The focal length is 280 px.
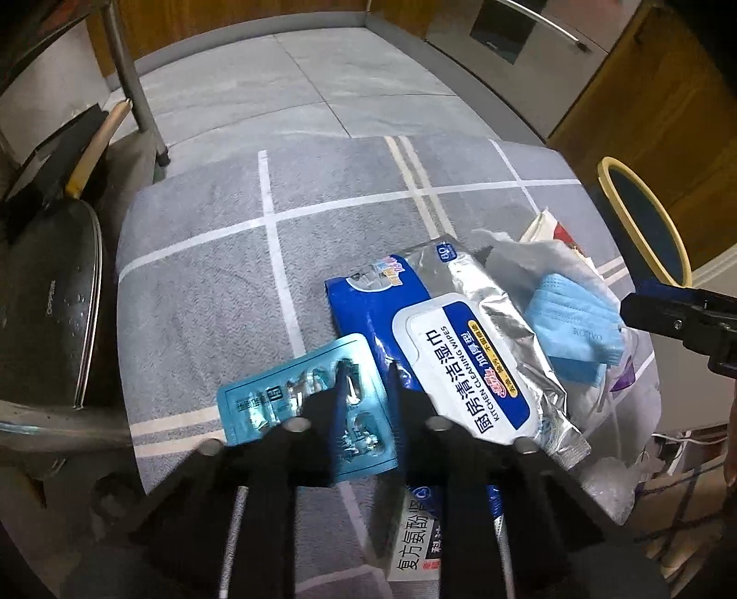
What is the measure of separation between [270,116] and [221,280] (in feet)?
1.915

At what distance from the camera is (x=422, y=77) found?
0.710 m

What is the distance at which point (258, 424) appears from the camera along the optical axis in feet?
0.385

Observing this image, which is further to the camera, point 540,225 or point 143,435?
point 540,225

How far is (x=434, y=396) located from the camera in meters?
0.121

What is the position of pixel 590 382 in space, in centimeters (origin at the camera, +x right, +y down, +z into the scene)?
(16.3, 5.7, 15.0)

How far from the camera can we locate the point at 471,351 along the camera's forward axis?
0.139 m

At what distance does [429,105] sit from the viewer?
0.643 meters

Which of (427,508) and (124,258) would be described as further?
(124,258)

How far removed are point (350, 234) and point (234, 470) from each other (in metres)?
0.162

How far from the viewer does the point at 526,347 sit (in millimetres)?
152

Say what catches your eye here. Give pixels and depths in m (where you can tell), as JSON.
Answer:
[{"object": "grey checked cloth", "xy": [207, 258], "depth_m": 0.170}, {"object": "medicine box", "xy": [424, 544]}, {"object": "dark pan lid", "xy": [46, 300]}, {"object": "teal blister pack", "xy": [277, 401], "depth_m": 0.122}, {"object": "metal rack leg", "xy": [134, 83]}]

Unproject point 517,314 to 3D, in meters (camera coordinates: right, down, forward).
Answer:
(0.097, 0.008, 0.163)

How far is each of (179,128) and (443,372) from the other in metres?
0.792

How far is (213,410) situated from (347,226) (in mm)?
150

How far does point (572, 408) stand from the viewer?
0.570ft

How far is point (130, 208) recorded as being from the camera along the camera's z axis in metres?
0.174

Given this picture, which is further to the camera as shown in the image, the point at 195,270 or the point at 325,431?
the point at 195,270
